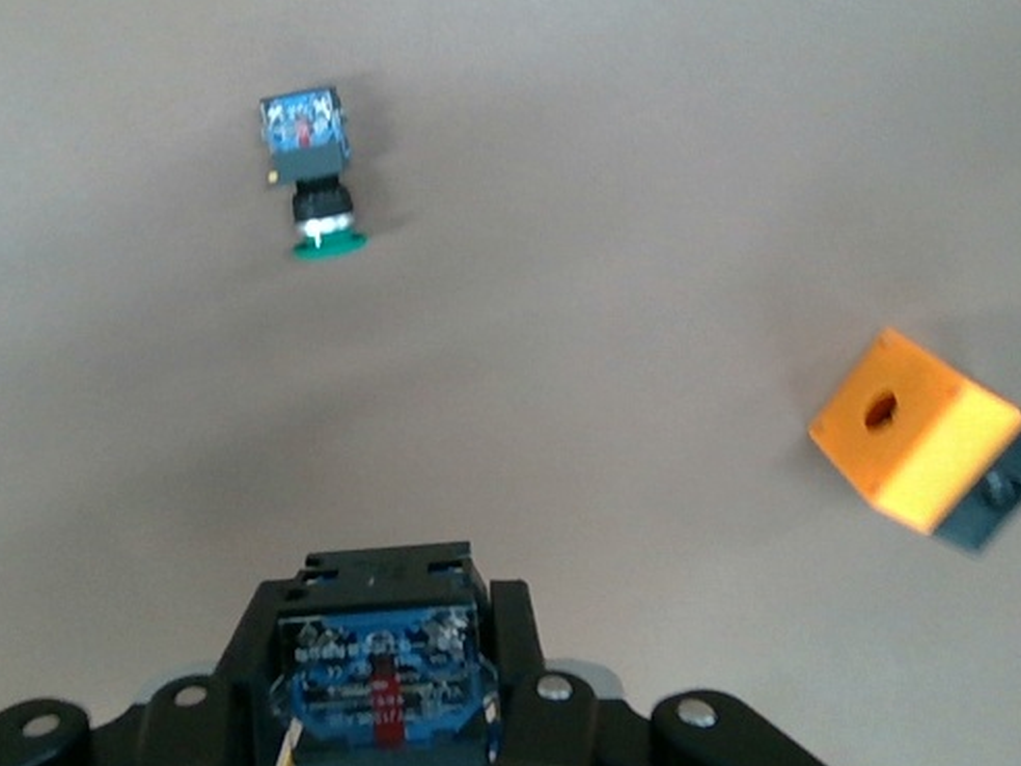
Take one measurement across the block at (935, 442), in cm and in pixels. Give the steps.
True size: about 7.2 cm
Edges: (886, 513), (976, 384)
Size in the image = sqrt((976 - 886)^2 + (513 - 384)^2) = 157 px
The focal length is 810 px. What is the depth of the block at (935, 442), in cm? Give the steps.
Distance = focal length * true size / size in the image = 810 * 7.2 / 157 = 37.1 cm
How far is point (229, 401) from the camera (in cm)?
44.6
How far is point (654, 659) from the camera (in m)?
0.51
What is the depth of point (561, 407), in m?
0.45
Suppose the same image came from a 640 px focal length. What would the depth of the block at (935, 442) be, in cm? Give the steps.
Distance = focal length * true size / size in the image = 640 * 7.2 / 157 = 29.4 cm
